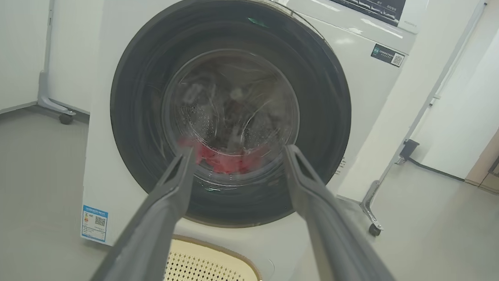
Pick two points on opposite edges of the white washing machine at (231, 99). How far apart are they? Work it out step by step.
Actual size ≈ 58.0 cm
Edges: (97, 69), (369, 130)
Size in pixels = √((369 - 97)² + (130 - 69)²) = 279 px
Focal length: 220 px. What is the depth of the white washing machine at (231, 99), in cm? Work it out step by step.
Depth = focal length × actual size / size in pixels = 220 × 58.0 / 279 = 45.7 cm
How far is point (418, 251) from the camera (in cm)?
106.2
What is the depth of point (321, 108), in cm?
44.1
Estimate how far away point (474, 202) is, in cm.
224.6
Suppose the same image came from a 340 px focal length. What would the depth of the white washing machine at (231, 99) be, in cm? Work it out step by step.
Depth = focal length × actual size / size in pixels = 340 × 58.0 / 279 = 70.7 cm
